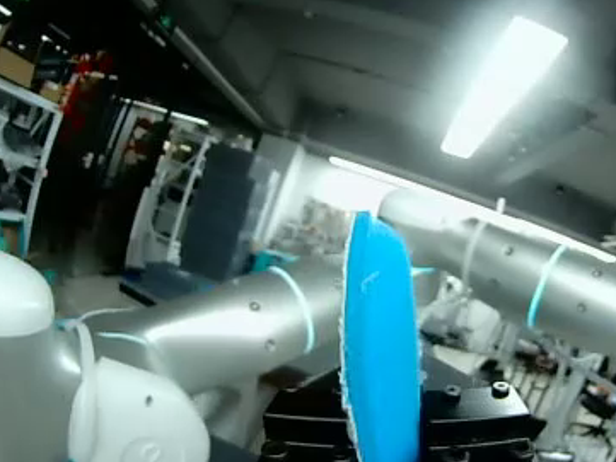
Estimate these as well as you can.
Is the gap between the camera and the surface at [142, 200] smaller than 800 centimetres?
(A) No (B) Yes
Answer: B
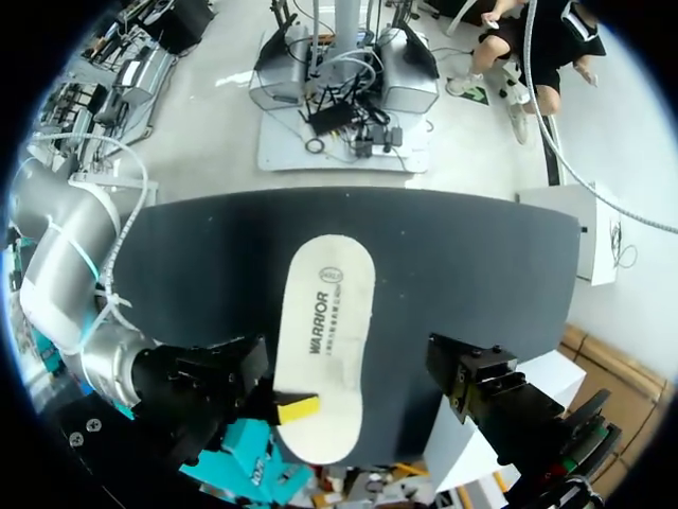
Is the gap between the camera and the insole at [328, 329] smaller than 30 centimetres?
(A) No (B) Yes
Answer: B
